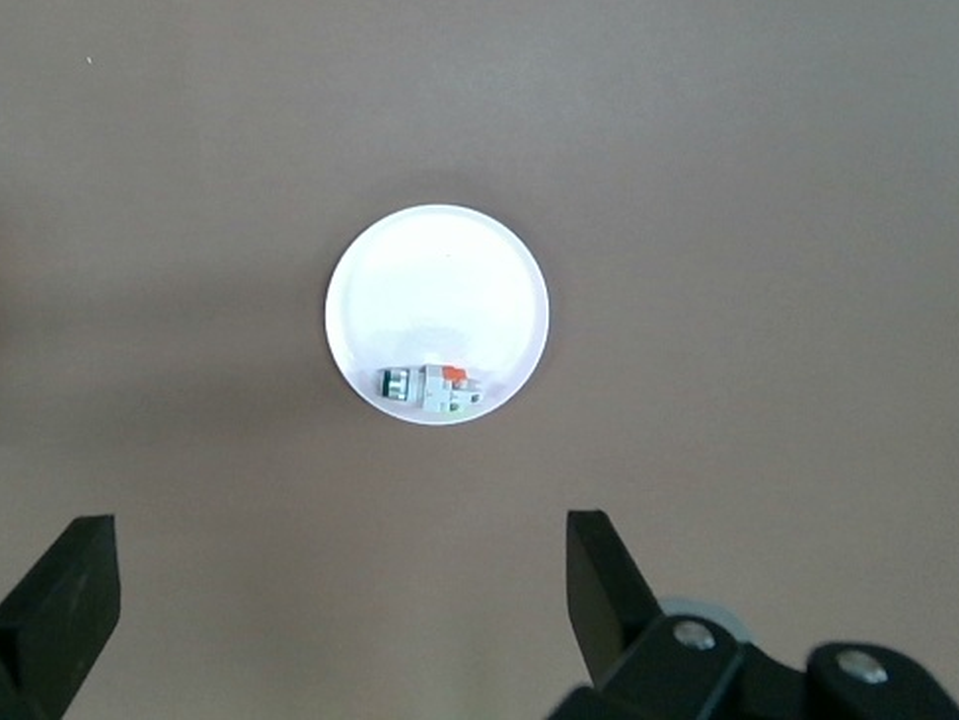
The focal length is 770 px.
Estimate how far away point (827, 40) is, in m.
0.619
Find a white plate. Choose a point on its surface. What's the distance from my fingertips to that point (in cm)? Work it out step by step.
Where the fingertips would meet: pixel (342, 527), depth ≈ 16.4 cm
White plate: pixel (439, 287), depth ≈ 64.3 cm
Ahead = object depth - fingertip depth = 64.3 - 16.4 = 47.9 cm
Right of the fingertips ≈ 4.9 cm
Down from the fingertips ≈ -2.8 cm
Distance = √(ahead² + right² + down²) = √(47.9² + 4.9² + (-2.8)²) = 48.2 cm
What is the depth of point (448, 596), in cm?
67.7
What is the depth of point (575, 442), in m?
0.660
